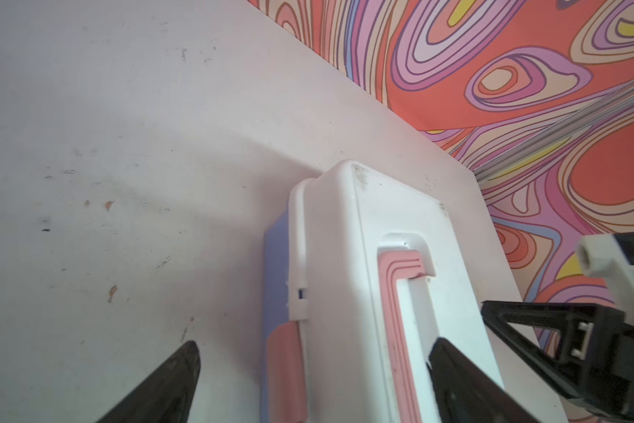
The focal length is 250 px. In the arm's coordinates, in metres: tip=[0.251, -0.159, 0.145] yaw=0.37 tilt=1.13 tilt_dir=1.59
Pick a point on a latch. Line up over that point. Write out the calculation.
Latch: pixel (287, 373)
Where the gripper would land: (208, 368)
Offset right in the image: about 0.023 m
Offset up in the image: about -0.004 m
Image right, in the arm's axes = (cos(yaw), sin(yaw)) = (cos(0.37), sin(0.37)) = (0.932, 0.362)
Image up, in the arm's axes = (-sin(yaw), cos(yaw)) = (-0.362, 0.932)
Move = offset right * image right + offset up * image up = 0.023 * (0.932, 0.362) + (-0.004) * (-0.362, 0.932) = (0.023, 0.005) m
Goal = tip + move = (0.251, -0.159) + (0.023, 0.005) = (0.274, -0.154) m
Length of the move = sqrt(0.023^2 + 0.005^2) = 0.024 m
Already lined up (within 0.02 m)? 0.024 >= 0.02, so no
